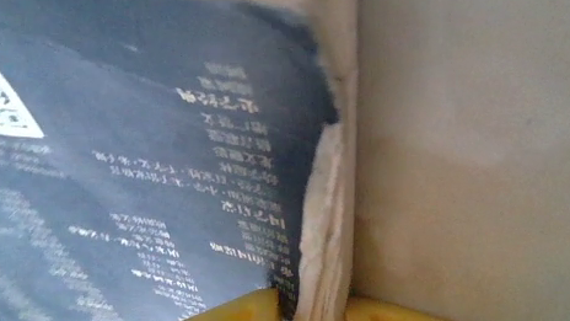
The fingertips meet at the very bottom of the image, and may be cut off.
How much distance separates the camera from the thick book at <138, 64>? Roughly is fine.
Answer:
roughly 6 centimetres
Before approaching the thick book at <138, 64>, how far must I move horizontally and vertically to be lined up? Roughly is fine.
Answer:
left by 2 centimetres / up by 5 centimetres
